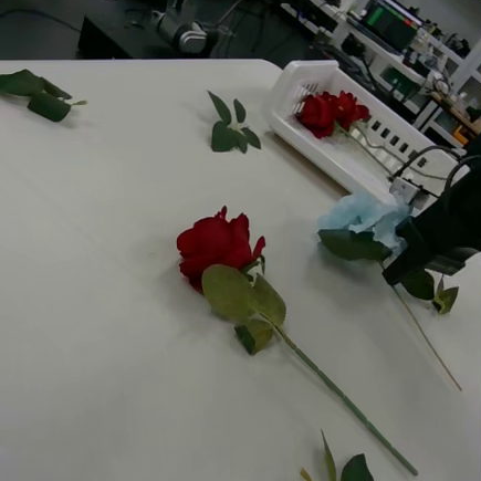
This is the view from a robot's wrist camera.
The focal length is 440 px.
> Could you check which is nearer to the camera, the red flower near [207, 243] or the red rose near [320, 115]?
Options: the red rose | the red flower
the red flower
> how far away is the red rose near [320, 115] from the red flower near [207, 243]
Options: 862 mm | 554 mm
554 mm
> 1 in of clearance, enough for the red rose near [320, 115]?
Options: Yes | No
No
